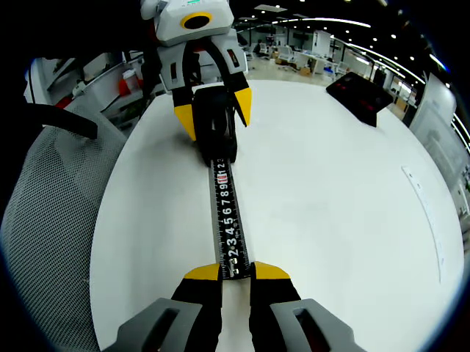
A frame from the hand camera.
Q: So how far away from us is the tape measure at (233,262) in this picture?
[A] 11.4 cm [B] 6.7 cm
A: A
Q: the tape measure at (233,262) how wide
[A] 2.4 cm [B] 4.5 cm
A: A
